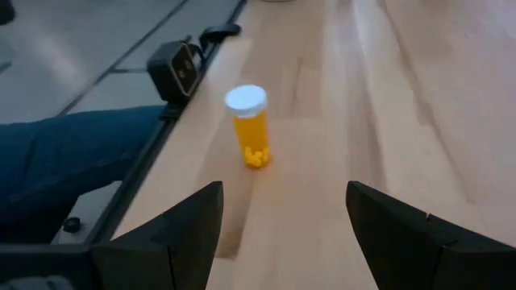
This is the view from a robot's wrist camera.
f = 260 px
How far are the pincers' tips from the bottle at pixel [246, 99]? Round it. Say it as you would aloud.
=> eight centimetres
